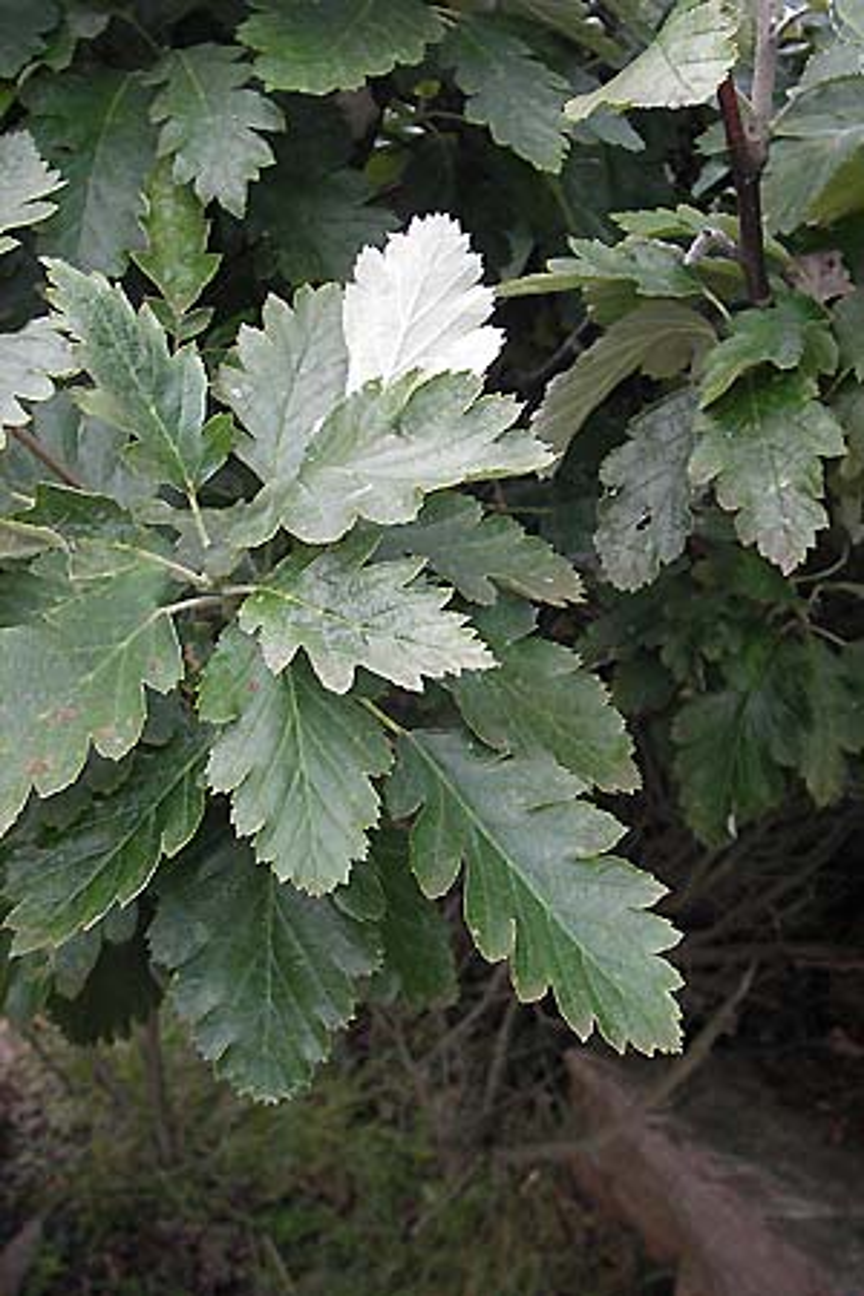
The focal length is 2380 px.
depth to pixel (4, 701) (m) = 0.570
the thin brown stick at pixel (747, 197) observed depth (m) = 0.653
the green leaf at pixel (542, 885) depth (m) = 0.601
